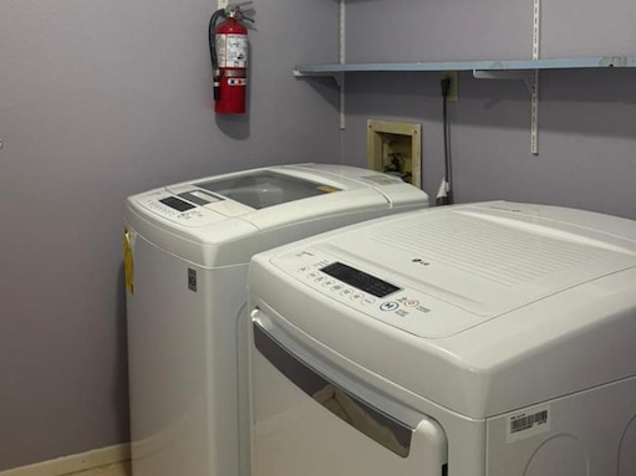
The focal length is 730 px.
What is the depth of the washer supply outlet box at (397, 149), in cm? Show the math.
Opposite edges: (416, 122), (416, 187)
True size ≈ 23.7 cm
Size in the image = 187 - 122 = 65 px
Distance from the camera = focal length × true size / size in the image = 730 × 23.7 / 65 = 266.2 cm
